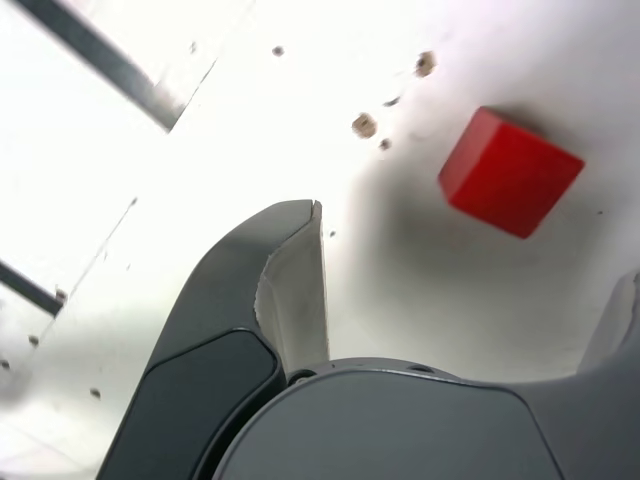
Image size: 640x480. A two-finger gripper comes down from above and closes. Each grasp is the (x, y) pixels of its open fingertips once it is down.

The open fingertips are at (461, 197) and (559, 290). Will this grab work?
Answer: No

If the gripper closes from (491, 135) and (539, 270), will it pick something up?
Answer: No

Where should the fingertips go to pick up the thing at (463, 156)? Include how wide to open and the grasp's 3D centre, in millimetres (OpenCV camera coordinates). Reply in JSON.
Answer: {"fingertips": [[422, 137], [565, 196]], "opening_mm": 77, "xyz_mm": [86, -36, 189]}

